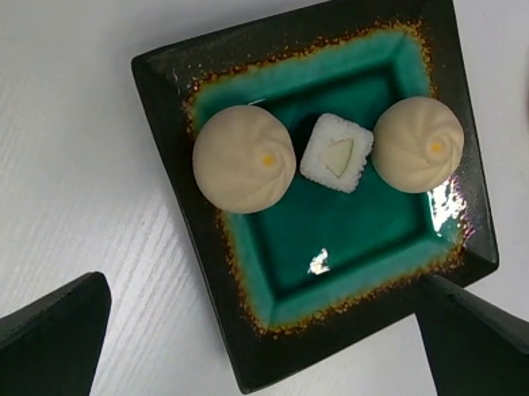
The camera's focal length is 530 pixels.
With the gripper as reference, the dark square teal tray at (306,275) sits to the right.
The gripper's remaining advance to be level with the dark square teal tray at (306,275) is 11 cm.
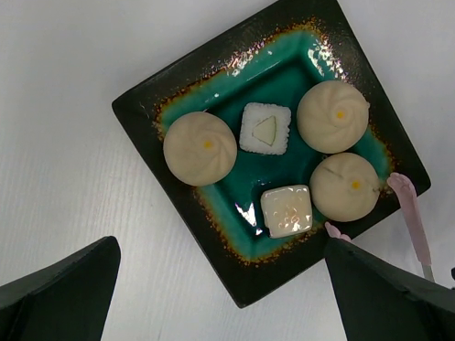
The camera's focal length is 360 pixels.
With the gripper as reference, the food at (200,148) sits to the left.
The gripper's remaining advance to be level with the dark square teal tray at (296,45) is 22 cm.
